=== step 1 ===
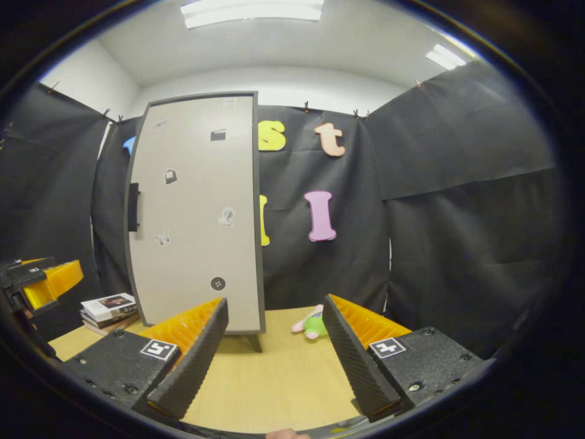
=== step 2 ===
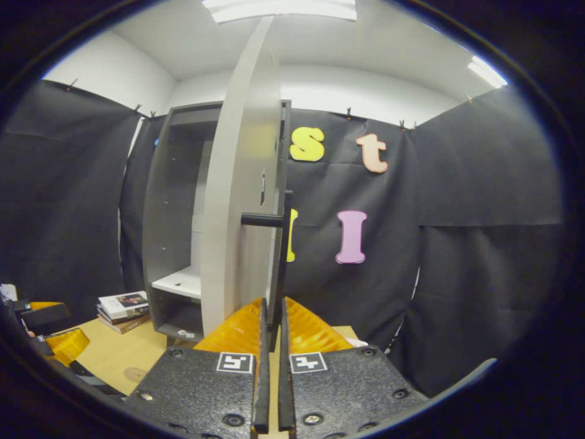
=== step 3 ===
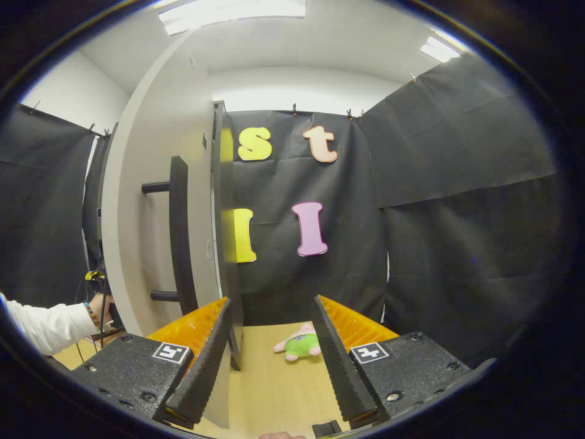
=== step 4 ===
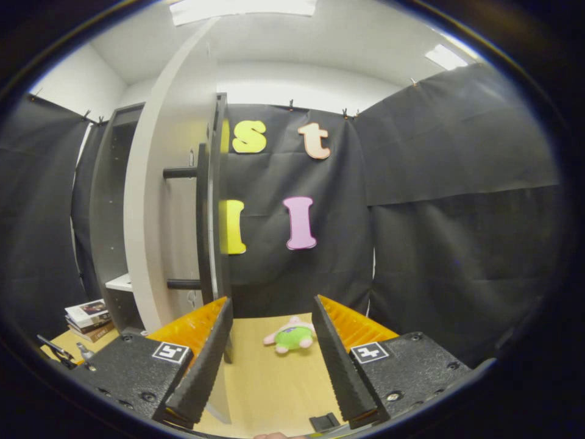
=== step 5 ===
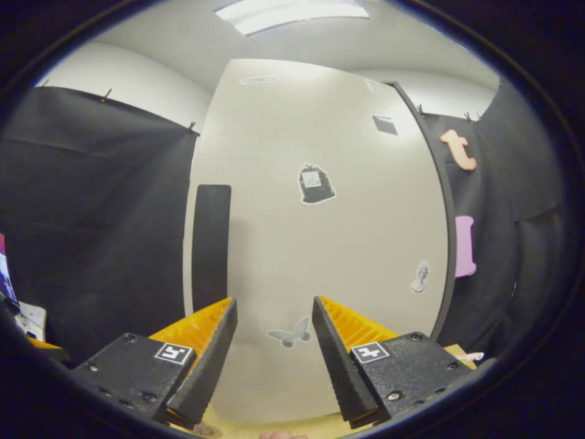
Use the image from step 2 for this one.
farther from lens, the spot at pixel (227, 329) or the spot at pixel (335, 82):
the spot at pixel (335, 82)
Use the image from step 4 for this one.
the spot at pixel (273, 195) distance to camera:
1.052 m
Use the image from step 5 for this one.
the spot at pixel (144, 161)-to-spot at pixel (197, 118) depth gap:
0.546 m
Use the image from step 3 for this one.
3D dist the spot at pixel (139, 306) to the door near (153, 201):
0.104 m
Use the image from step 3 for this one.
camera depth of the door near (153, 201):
0.142 m
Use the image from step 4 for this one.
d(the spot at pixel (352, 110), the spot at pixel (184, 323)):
1.522 m
